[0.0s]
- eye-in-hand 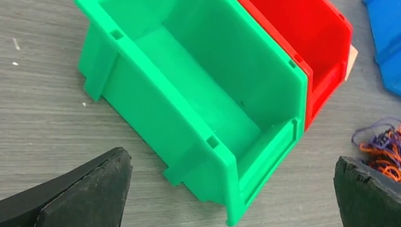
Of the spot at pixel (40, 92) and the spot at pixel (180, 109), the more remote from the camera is the spot at pixel (40, 92).
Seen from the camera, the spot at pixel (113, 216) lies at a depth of 12.5 cm.
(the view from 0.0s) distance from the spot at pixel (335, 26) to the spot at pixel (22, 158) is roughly 31.4 cm
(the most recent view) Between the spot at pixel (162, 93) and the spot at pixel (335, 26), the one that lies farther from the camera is the spot at pixel (335, 26).
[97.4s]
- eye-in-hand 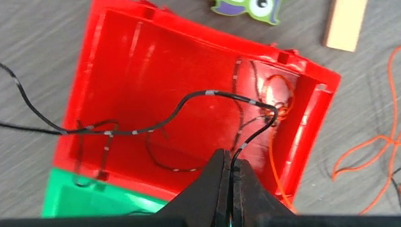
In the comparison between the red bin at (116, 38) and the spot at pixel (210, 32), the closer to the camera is the spot at pixel (210, 32).
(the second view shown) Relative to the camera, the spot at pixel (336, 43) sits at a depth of 27.0 cm.
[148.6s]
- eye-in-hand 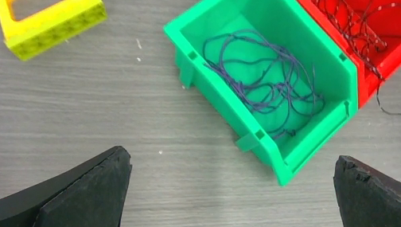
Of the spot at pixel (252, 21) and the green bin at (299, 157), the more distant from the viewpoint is the spot at pixel (252, 21).
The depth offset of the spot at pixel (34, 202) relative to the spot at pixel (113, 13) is -29.9 cm.
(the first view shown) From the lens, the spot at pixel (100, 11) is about 22.0 cm away.
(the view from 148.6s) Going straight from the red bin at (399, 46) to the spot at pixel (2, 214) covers 40.0 cm.
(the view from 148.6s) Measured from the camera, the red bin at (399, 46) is 36.2 cm away.
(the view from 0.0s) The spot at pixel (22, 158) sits 24.1 cm from the camera.
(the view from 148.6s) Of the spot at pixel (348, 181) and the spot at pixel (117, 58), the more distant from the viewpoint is the spot at pixel (117, 58).
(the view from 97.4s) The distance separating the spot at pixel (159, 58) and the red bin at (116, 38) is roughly 4.9 cm.
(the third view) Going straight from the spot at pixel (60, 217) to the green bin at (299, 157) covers 27.4 cm.
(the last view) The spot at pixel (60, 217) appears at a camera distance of 9.1 cm.
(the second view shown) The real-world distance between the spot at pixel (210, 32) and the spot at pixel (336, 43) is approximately 11.6 cm.
